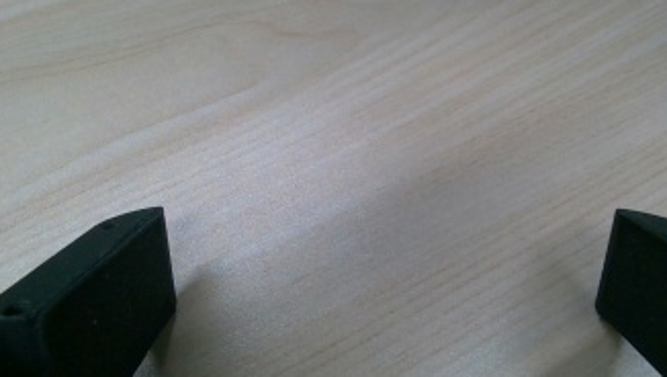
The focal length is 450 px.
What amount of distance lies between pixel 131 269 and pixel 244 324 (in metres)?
0.035

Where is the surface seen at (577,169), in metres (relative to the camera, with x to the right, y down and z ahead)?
(0.068, -0.005, 0.122)

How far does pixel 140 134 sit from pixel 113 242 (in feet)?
0.213

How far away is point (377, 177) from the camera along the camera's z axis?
122mm

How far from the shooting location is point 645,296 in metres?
0.076

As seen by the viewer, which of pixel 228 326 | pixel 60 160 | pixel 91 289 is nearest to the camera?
pixel 91 289

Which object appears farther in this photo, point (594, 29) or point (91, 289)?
point (594, 29)

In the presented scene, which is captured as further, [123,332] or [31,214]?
[31,214]

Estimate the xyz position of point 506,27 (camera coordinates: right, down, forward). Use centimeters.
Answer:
(5.9, -5.4, 15.0)

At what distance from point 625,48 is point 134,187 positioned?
159 millimetres

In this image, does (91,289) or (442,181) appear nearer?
(91,289)

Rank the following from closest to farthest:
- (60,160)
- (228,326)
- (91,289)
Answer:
(91,289) < (228,326) < (60,160)

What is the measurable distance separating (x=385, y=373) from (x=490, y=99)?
8.6 centimetres

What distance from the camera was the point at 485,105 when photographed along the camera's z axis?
0.133 metres

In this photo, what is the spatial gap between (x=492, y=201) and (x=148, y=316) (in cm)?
8.7

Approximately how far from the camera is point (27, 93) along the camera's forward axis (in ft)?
0.455

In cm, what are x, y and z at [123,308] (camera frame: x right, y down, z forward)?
(-3.4, 2.0, 7.3)

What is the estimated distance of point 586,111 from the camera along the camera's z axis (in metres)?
0.132

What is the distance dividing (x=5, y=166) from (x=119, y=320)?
0.271 feet

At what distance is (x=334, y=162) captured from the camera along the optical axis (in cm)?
12.4

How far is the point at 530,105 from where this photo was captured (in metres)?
0.133

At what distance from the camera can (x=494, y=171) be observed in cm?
12.2

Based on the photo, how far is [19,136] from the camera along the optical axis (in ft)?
0.428
